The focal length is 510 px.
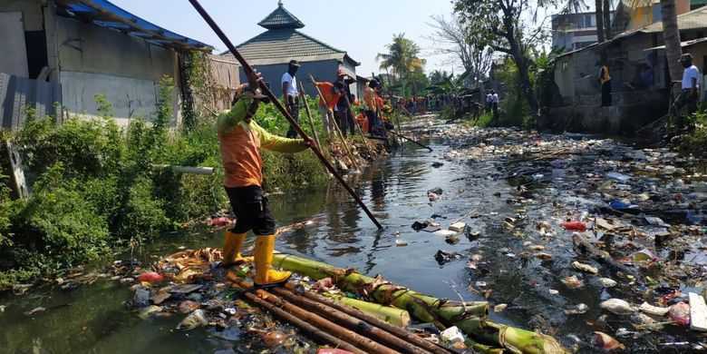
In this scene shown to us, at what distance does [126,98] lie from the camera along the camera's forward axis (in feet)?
30.7

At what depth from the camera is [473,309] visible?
11.4 feet

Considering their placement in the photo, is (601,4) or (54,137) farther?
(601,4)

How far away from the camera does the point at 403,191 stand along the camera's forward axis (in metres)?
9.57

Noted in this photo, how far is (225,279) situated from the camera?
16.0ft

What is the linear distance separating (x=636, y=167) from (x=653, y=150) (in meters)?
2.57

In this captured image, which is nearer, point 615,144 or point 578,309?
point 578,309

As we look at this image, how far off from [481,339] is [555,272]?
1.71 m

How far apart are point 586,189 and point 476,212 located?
2288 mm

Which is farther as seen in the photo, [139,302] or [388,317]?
[139,302]

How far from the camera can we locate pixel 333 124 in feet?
41.6

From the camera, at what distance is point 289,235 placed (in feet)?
22.5

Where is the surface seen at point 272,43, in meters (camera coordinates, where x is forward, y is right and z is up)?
(27.89, -4.40, 7.25)

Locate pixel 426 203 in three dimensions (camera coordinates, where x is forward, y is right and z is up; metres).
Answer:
(8.28, 1.18, -0.43)

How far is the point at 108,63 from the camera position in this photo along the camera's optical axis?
356 inches

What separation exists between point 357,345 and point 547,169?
874cm

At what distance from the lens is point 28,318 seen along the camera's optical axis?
4289 mm

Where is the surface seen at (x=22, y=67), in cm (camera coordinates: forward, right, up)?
(743, -479, 158)

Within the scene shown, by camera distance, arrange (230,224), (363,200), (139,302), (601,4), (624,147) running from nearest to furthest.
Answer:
(139,302)
(230,224)
(363,200)
(624,147)
(601,4)

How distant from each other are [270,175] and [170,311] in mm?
5584

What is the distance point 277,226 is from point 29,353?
3.97 metres

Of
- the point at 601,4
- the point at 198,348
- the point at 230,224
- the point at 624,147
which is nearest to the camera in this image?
the point at 198,348

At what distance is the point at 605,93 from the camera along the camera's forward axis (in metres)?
16.8
